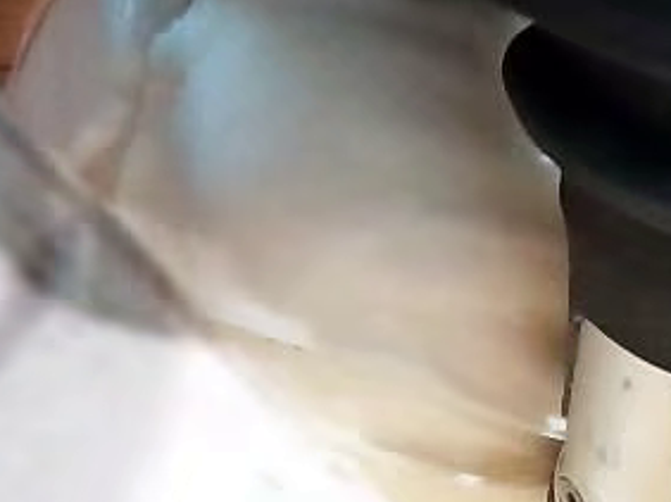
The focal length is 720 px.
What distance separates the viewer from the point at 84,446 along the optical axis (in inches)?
3.37

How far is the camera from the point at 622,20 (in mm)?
58

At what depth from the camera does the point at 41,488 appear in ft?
0.265

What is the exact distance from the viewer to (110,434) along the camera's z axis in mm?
88
